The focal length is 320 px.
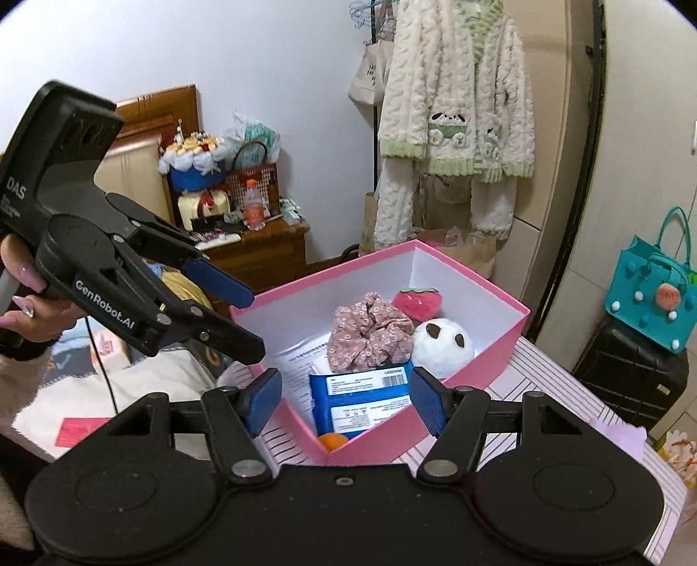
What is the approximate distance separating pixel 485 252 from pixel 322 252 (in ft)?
2.73

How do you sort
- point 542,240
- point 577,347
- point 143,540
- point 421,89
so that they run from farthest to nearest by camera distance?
point 542,240 > point 577,347 > point 421,89 > point 143,540

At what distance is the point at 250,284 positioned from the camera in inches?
44.58

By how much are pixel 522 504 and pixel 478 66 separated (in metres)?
1.08

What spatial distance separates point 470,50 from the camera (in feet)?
2.20

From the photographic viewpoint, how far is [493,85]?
77.1 centimetres

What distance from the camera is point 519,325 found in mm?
329

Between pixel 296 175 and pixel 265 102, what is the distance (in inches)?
14.55

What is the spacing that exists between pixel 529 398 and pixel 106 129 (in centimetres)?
25.0

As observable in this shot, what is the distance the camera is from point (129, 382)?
636 millimetres

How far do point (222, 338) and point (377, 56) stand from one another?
4.278ft

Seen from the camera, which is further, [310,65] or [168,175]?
[310,65]

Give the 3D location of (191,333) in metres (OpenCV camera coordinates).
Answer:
(-0.074, 0.015, 0.146)

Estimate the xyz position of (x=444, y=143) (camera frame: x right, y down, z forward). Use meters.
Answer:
(0.289, -0.455, 0.823)

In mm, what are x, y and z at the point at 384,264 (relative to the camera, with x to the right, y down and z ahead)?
(58, -53, 451)

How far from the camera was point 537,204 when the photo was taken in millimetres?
1025

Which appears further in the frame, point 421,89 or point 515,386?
point 421,89

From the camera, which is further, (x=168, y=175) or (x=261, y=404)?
(x=168, y=175)

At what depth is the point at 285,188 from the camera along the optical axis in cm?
138.1

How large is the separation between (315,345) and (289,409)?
203 millimetres

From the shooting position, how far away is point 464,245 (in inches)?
43.02

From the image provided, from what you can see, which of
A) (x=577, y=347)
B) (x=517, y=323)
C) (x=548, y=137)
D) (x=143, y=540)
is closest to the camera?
(x=143, y=540)

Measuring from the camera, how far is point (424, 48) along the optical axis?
0.65 m
